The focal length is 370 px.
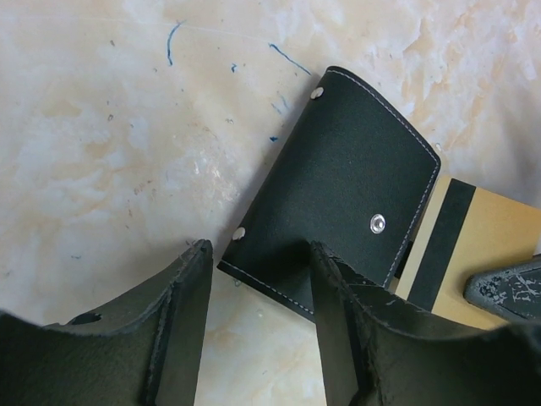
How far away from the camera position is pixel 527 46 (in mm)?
251

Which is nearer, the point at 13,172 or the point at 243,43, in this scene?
the point at 13,172

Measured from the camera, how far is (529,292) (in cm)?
17.2

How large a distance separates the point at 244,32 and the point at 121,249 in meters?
0.11

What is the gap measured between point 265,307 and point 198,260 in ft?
0.19

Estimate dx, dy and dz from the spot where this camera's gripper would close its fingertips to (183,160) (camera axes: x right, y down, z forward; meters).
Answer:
(-0.031, -0.037, 0.001)

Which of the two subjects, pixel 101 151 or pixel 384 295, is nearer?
pixel 384 295

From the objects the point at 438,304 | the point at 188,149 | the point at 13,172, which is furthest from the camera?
the point at 438,304

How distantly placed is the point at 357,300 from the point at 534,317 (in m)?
0.14

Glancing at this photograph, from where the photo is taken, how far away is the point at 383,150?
0.17 m

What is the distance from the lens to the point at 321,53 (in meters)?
0.18

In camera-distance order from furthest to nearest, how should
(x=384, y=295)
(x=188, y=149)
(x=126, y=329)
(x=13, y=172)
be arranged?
1. (x=188, y=149)
2. (x=13, y=172)
3. (x=384, y=295)
4. (x=126, y=329)

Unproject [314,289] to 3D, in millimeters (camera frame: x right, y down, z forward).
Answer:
(16, 32, 135)

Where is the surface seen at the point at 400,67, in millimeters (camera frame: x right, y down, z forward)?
(71, -74, 202)

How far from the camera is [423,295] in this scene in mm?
182

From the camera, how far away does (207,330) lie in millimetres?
155

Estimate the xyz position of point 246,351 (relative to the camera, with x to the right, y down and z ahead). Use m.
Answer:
(-0.011, 0.066, 0.162)

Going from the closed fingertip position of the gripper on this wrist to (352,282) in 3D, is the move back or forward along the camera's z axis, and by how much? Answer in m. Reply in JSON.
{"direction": "back", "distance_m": 0.049}

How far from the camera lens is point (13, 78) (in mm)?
124

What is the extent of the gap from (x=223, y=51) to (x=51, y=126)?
7.6 centimetres

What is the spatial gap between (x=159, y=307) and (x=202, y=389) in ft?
0.30

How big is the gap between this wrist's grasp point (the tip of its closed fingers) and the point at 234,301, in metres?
0.03

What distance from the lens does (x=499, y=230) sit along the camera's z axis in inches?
7.18

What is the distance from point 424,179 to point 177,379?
0.491 feet

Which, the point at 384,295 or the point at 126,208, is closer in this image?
the point at 384,295

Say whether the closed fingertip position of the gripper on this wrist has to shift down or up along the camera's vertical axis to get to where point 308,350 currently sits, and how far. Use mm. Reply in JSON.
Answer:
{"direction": "down", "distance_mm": 52}

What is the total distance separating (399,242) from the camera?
177 millimetres
